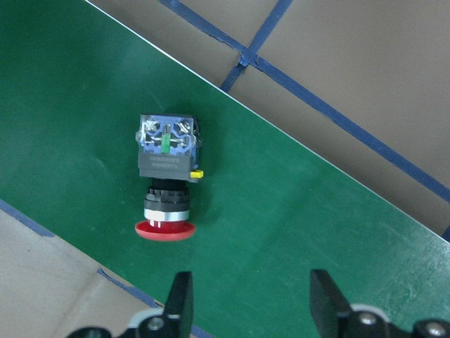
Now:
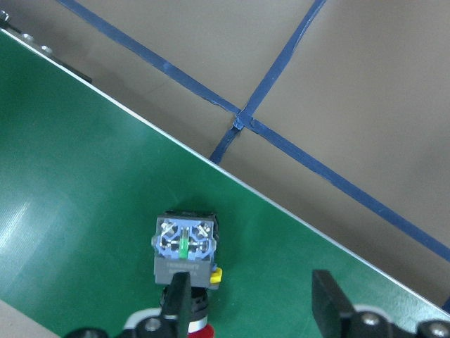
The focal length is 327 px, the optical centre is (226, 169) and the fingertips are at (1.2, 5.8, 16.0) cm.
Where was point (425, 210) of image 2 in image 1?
[423, 149]
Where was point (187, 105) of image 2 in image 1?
[193, 42]
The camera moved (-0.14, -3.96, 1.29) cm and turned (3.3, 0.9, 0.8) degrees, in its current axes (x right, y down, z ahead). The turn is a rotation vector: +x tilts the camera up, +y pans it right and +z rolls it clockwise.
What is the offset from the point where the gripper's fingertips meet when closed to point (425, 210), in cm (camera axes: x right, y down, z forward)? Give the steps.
In image 1: (423, 149)
Lens distortion: small
Corrected for the turn = (423, 149) rotated by (-3.3, -0.9, -0.8) degrees = (416, 165)
Shift in y = 165 - 210 = -45 px
Pixels from centre = 165 - 169 = -4 px
Depth = (focal length * move down - pixels from centre * move ahead) / shift = (327 * (-3.96) - (-4) * 1.29) / (-45) = (-1294.92 - (-5.16)) / (-45) = -1289.76 / (-45) = 28.7 cm
Right of the camera = (x - centre x) * depth / focal length = (425 - 226) * 28.7 / 327 = 17.5 cm
Down from the camera = (y - centre y) * depth / focal length = (210 - 169) * 28.7 / 327 = 3.6 cm
From the fingertips = (right, down, depth) - fingertips = (17.5, 3.6, 28.7) - (1.2, 5.8, 16.0) = (16.3, -2.2, 12.7) cm
Between the fingers? no
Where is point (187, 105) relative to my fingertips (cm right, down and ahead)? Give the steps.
In image 1: (193, 42)
Lens distortion: small
Corrected for the turn = (193, 42) rotated by (-3.3, -0.9, -0.8) degrees = (187, 64)
Shift in y = 64 - 105 = -41 px
Pixels from centre = 64 - 169 = -105 px
Depth = (focal length * move down - pixels from centre * move ahead) / shift = (327 * (-3.96) - (-105) * 1.29) / (-41) = (-1294.92 - (-135.45)) / (-41) = -1159.47 / (-41) = 28.3 cm
Right of the camera = (x - centre x) * depth / focal length = (187 - 226) * 28.3 / 327 = -3.4 cm
Down from the camera = (y - centre y) * depth / focal length = (105 - 169) * 28.3 / 327 = -5.5 cm
From the fingertips = (right, down, depth) - fingertips = (-3.4, -5.5, 28.3) - (1.2, 5.8, 16.0) = (-4.6, -11.3, 12.3) cm
Between the fingers? no
